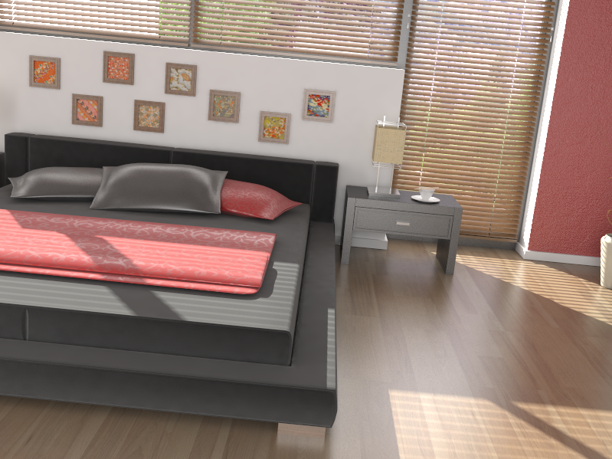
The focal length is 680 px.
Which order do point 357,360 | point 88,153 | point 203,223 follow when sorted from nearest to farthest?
point 357,360 < point 203,223 < point 88,153

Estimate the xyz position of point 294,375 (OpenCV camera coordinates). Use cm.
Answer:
(-4, 49, 230)

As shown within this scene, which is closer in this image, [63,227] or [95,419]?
[95,419]

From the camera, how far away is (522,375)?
290cm

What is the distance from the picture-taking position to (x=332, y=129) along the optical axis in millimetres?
4449

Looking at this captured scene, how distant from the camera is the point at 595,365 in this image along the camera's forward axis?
306cm

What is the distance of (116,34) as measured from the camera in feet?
15.1

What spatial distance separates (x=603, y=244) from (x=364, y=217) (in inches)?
58.3

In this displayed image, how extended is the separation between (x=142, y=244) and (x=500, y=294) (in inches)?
81.7

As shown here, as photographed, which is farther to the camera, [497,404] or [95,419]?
[497,404]

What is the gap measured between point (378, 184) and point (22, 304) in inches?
105

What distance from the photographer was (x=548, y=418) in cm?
255

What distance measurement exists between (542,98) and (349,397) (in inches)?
117

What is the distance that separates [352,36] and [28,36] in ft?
6.98

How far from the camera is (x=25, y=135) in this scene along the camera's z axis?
4376 mm

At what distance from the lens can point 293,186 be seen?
4.36 m

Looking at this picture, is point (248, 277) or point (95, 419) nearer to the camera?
point (95, 419)

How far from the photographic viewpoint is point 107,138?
4518 millimetres

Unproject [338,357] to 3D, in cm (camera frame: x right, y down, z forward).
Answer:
(14, 54, 291)

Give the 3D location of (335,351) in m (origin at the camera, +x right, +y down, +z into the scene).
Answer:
(0.11, 0.45, 2.52)

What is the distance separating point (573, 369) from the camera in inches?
118

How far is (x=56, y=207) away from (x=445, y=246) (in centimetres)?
232

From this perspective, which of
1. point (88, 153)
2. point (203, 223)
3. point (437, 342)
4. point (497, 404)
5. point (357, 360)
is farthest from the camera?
point (88, 153)
